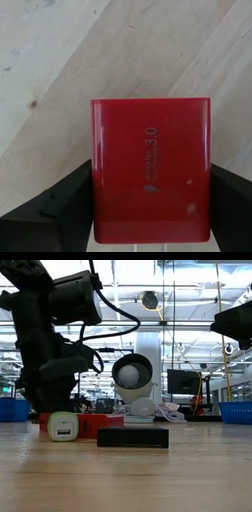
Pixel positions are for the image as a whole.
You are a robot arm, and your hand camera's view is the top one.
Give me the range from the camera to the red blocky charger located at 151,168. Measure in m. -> roughly 0.083m
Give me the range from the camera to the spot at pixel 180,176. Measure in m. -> roughly 0.084m
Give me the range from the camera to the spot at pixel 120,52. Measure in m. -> roughly 0.099m
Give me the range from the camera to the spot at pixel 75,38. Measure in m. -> roughly 0.098m
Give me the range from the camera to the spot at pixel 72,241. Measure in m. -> roughly 0.069m
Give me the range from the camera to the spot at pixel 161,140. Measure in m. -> roughly 0.083m
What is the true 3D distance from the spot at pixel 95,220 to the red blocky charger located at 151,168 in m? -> roughly 0.029m
